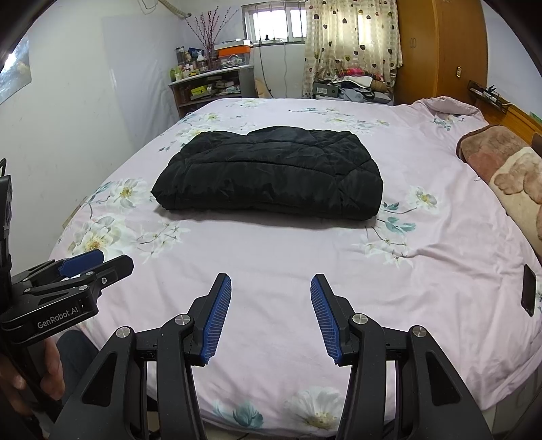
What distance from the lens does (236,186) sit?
14.95 inches

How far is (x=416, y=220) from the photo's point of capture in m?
0.383

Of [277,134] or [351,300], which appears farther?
[277,134]

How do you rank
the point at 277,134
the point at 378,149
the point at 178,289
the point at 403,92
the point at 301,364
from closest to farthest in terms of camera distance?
the point at 301,364 < the point at 178,289 < the point at 277,134 < the point at 378,149 < the point at 403,92

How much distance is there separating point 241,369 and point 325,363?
0.111 metres

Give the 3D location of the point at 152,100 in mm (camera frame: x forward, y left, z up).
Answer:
(1308, 972, 1063)

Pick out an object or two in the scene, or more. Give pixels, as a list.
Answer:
- dark phone (529, 289)

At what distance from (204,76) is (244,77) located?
367 millimetres

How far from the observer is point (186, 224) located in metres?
0.423

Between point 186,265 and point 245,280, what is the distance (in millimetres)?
113

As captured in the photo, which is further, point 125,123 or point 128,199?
point 125,123

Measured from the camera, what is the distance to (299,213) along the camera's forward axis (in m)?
0.392

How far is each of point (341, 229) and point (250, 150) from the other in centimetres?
24.1

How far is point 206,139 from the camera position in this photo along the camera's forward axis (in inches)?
19.67

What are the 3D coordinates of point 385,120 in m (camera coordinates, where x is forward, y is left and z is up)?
(0.818, -0.577, 0.533)

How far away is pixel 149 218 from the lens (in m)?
0.437

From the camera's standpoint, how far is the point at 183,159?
1.501 feet

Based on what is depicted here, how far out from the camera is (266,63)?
1.590 meters
